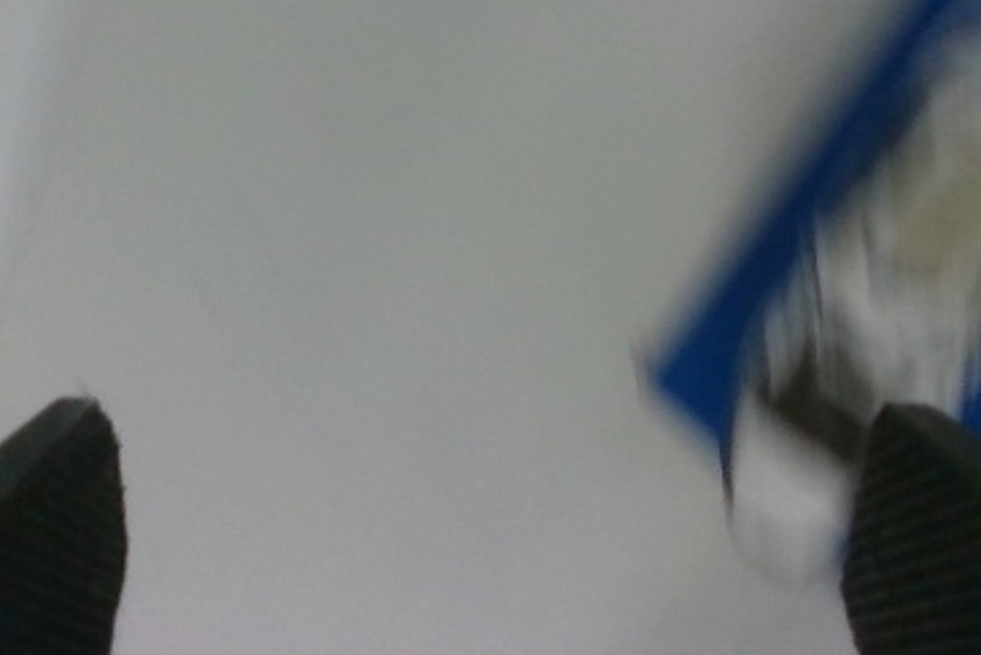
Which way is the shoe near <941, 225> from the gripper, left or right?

Confirmed: right.

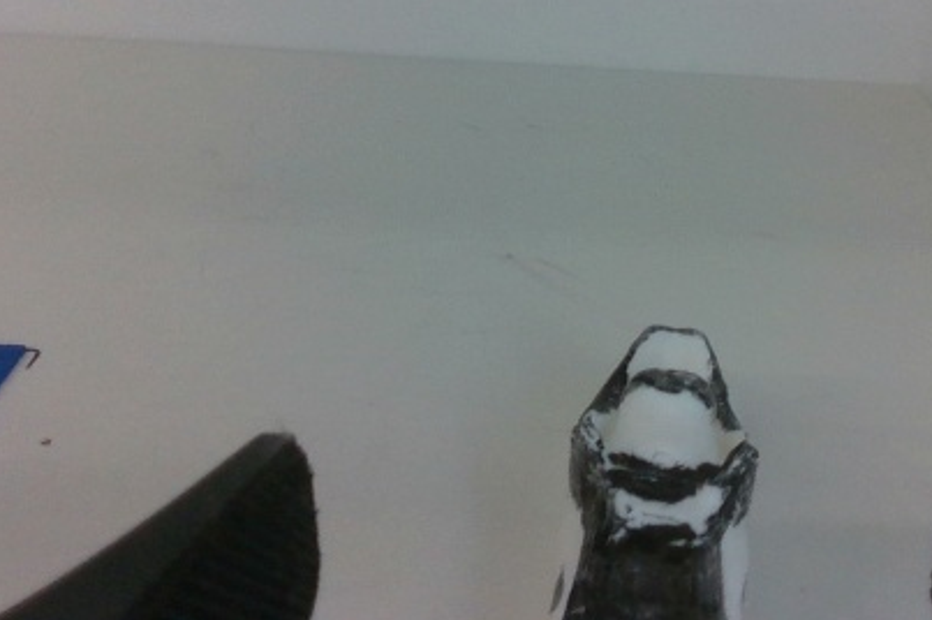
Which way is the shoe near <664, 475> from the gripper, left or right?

Confirmed: right.

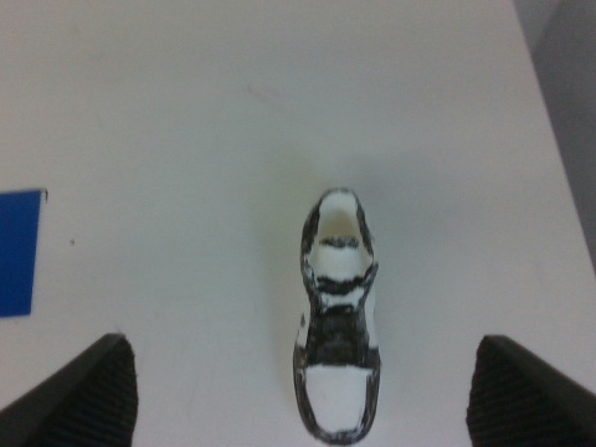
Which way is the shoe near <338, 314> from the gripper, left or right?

Confirmed: right.

